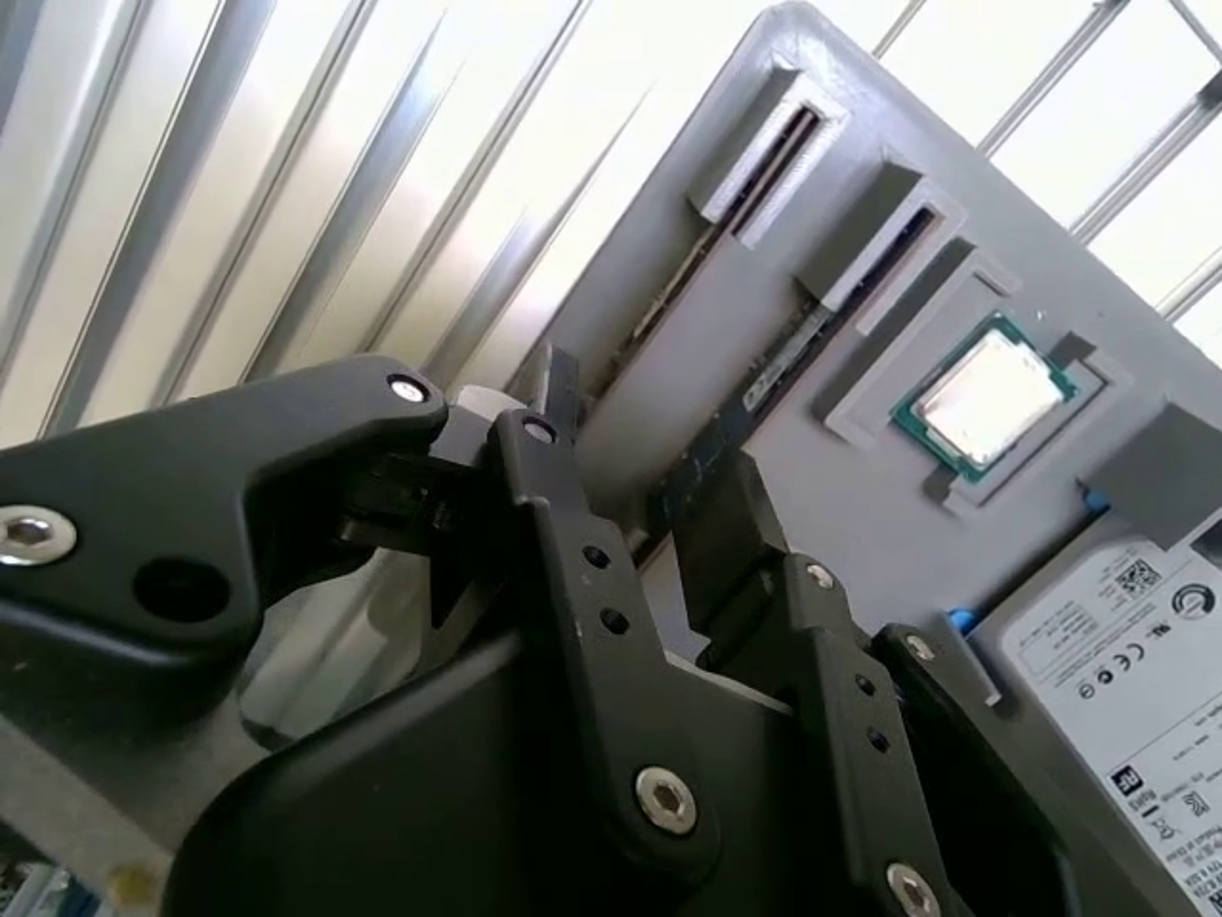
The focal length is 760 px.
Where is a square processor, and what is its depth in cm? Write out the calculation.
Position in the image: (999, 386)
Endpoints: (933, 451), (1036, 352)
Size in the image = √((1036 − 933)² + (451 − 352)²) = 143 px
Actual size ≈ 3.6 cm
Distance = focal length × actual size / size in the image = 760 × 3.6 / 143 = 19.1 cm
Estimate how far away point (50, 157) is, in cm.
18.2
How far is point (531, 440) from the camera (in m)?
0.12
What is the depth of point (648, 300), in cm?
19.9
